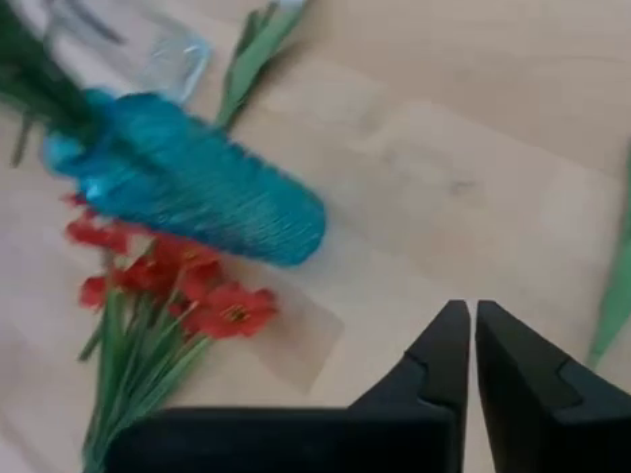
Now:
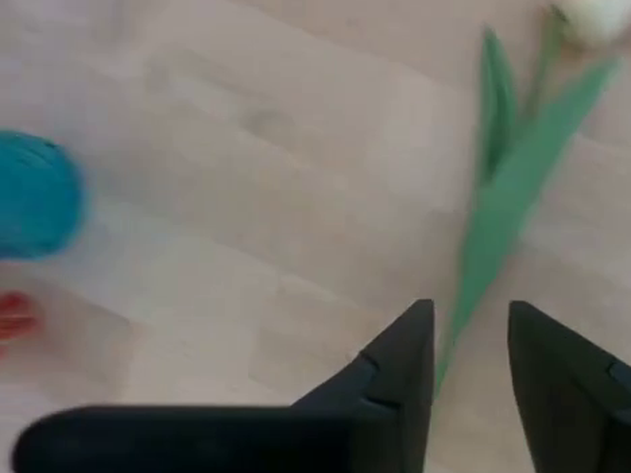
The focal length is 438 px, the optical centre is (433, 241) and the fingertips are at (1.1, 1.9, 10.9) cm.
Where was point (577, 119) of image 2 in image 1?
out of view
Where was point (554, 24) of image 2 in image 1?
out of view
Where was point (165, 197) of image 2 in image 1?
[383, 234]
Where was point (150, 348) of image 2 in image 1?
[350, 344]
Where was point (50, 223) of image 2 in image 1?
[301, 243]
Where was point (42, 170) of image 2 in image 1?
[305, 206]
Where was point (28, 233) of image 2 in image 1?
[285, 249]
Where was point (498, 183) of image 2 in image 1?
out of view
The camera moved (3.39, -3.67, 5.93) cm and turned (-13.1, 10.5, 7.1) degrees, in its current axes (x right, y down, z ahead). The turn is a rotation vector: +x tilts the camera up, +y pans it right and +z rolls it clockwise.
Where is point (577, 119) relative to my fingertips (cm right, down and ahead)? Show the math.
In image 1: out of view, so can't triangulate
Depth ≈ 16.5 cm
Right of the camera = (x - centre x) * depth / focal length = (577 - 433) * 16.5 / 438 = 5.4 cm
Down from the camera = (y - centre y) * depth / focal length = (119 - 241) * 16.5 / 438 = -4.6 cm
Offset = (right, down, depth) - fingertips = (5.4, -4.6, 16.5) - (1.1, 1.9, 10.9) = (4.3, -6.5, 5.6) cm
Would the fingertips close on that exact spot? no
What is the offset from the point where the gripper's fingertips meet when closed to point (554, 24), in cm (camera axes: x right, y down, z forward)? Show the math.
In image 1: out of view, so can't triangulate
Depth ≈ 16.7 cm
Right of the camera ≈ 4.7 cm
Down from the camera ≈ -8.4 cm
Offset = (right, down, depth) - fingertips = (4.7, -8.4, 16.7) - (1.1, 1.9, 10.9) = (3.6, -10.3, 5.8) cm
Would the fingertips close on that exact spot? no
